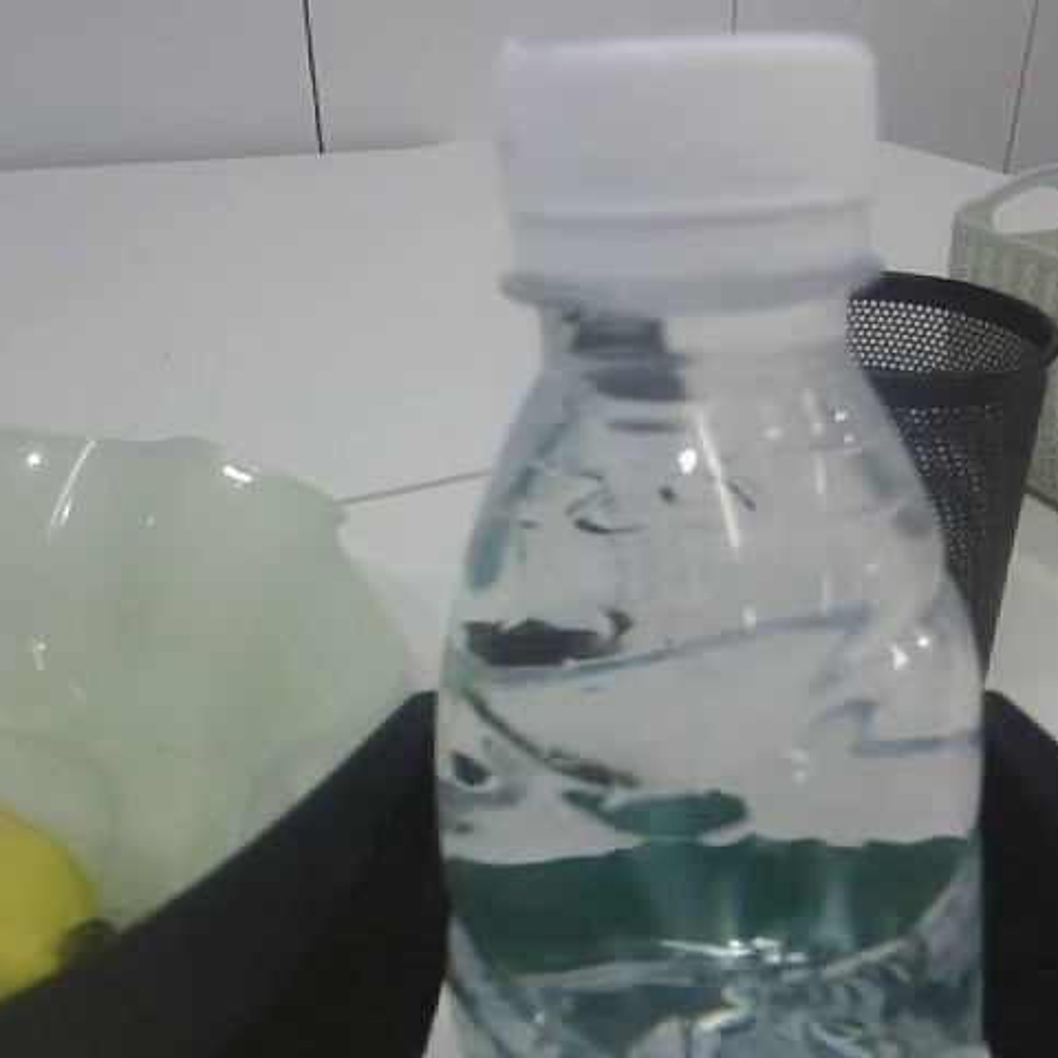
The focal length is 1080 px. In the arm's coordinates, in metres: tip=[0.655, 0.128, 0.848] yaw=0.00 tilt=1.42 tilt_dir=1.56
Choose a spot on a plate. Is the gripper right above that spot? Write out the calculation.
Plate: at (181, 640)
Where the gripper would land: below the picture
Gap right in the picture ≈ -0.121 m
Gap up in the picture ≈ 0.127 m
Picture right, in the arm's axes = (cos(yaw), sin(yaw)) = (cos(0.00), sin(0.00)) = (1.000, 0.000)
Picture up, in the arm's axes = (-sin(yaw), cos(yaw)) = (0.000, 1.000)
Move = gap right × picture right + gap up × picture up = -0.121 × (1.000, 0.000) + 0.127 × (0.000, 1.000) = (-0.121, 0.127) m
New position = tip + move = (0.655, 0.128) + (-0.121, 0.127) = (0.534, 0.255) m
Distance to move = √((-0.121)² + 0.127²) = 0.175 m
Lined up (within 0.02 m)? 0.175 ≥ 0.02, so no
